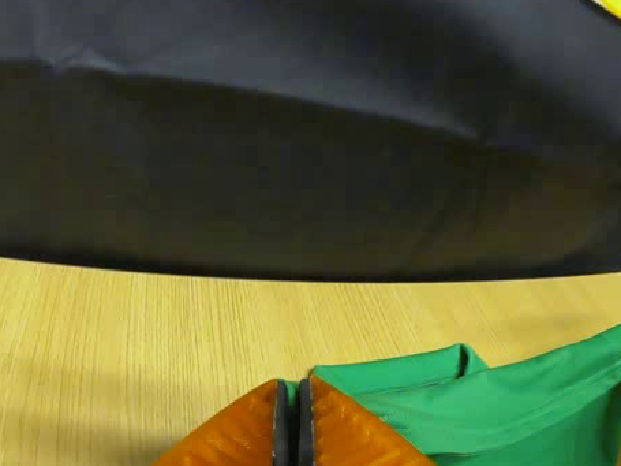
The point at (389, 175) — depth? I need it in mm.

323

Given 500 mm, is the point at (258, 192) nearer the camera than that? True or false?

True.

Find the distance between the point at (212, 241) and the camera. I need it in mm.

331

